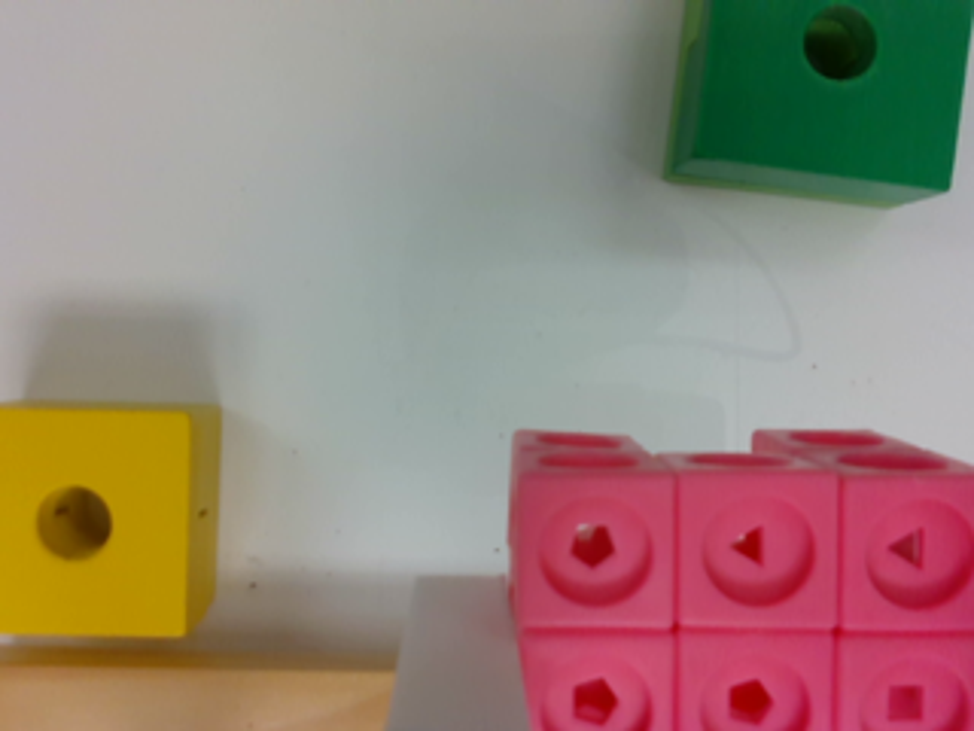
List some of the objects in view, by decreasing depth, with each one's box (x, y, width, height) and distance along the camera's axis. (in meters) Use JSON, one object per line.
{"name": "green cube", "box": [667, 0, 307, 207], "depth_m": 0.206}
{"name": "yellow cube", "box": [0, 405, 222, 232], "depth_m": 0.200}

